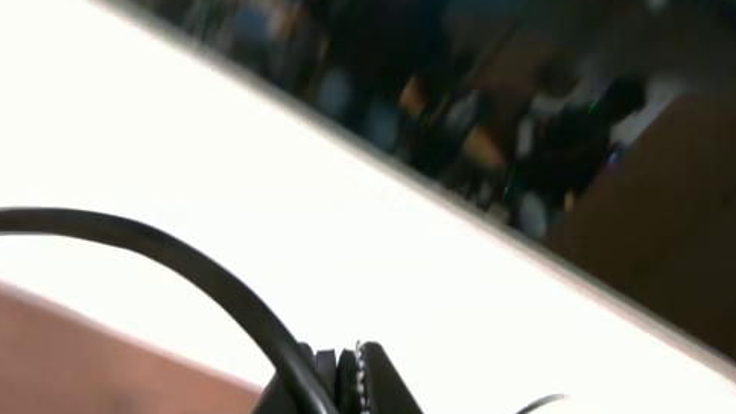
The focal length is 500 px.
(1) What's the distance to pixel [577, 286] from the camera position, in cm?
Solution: 68.3 cm
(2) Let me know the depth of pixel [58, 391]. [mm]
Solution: 549 mm
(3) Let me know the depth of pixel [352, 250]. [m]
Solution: 0.617 m
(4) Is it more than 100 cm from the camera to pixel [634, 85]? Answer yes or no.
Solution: Yes
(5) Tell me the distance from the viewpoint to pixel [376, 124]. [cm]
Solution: 228.8 cm
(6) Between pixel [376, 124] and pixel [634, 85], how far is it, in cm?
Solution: 123.2 cm
